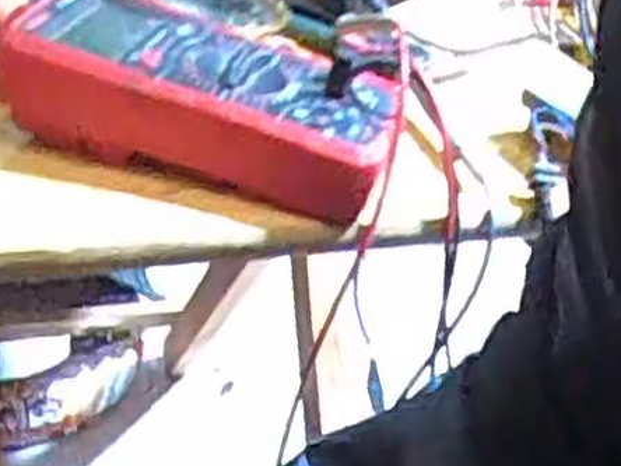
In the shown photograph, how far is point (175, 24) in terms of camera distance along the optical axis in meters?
0.512

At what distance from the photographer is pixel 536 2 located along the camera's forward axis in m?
1.873

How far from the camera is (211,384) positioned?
1.218 meters

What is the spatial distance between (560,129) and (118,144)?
0.213 metres

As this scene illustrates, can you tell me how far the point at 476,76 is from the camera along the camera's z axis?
65.1 centimetres

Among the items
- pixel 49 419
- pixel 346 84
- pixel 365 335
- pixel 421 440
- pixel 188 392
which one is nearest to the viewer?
pixel 421 440

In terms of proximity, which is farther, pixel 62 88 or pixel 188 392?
pixel 188 392

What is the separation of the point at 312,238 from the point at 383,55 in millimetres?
97

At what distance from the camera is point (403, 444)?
438 mm

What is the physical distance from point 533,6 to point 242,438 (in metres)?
1.023

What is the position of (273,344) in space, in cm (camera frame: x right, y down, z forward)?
(-4.2, 12.6, 119.9)

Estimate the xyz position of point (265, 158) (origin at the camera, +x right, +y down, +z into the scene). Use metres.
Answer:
(-0.020, -0.033, 0.467)

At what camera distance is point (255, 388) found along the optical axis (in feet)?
4.016

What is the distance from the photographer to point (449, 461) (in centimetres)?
42.9

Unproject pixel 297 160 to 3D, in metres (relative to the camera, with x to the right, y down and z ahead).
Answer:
(-0.006, -0.032, 0.467)

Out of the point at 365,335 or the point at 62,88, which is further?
the point at 365,335

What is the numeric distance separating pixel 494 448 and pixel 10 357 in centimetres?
85.8

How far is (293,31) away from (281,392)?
2.242 feet

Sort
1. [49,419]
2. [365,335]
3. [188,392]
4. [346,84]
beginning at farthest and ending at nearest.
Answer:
[188,392], [49,419], [365,335], [346,84]

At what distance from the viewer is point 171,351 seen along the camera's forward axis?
3.936 feet

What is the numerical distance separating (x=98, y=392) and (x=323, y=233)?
69.8cm

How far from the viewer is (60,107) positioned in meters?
0.474

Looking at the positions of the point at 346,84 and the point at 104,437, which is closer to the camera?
the point at 346,84
